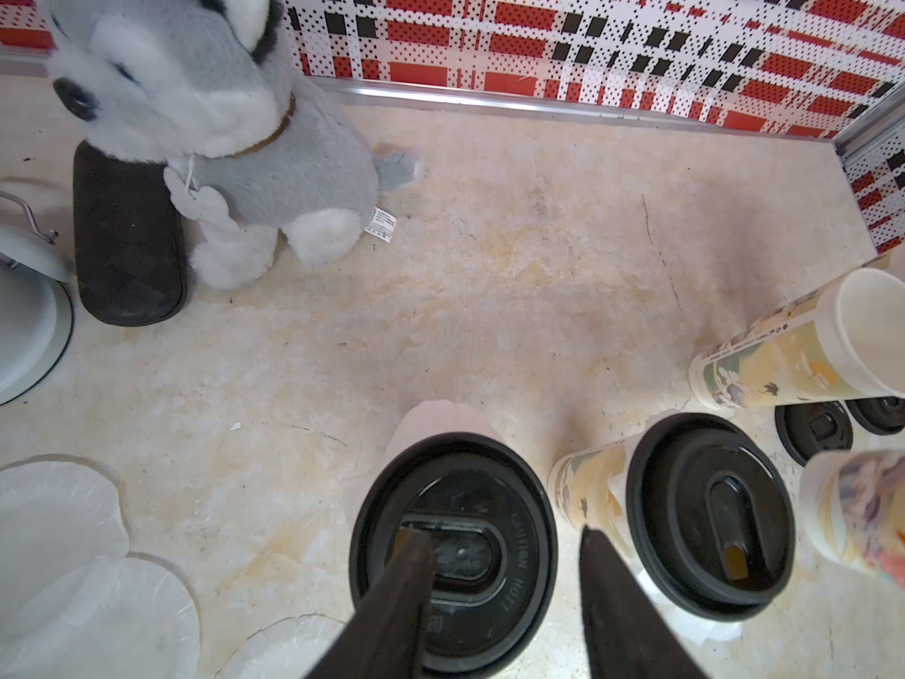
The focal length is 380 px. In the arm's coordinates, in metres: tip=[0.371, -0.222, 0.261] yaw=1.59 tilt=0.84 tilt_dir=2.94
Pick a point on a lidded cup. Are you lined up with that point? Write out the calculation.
Lidded cup: pixel (483, 471)
Where the gripper would land if it went straight down: (466, 525)
Offset right in the picture ≈ 0.006 m
Offset up in the picture ≈ 0.020 m
Picture right, in the arm's axes = (cos(yaw), sin(yaw)) = (cos(1.59), sin(1.59)) = (-0.019, 1.000)
Picture up, in the arm's axes = (-sin(yaw), cos(yaw)) = (-1.000, -0.019)
Move = offset right * picture right + offset up * picture up = 0.006 * (-0.019, 1.000) + 0.020 * (-1.000, -0.019) = (-0.020, 0.006) m
Goal = tip + move = (0.371, -0.222) + (-0.020, 0.006) = (0.351, -0.216) m
Length of the move = sqrt((-0.020)^2 + 0.006^2) = 0.021 m
Lined up (within 0.02 m)? 0.021 >= 0.02, so no
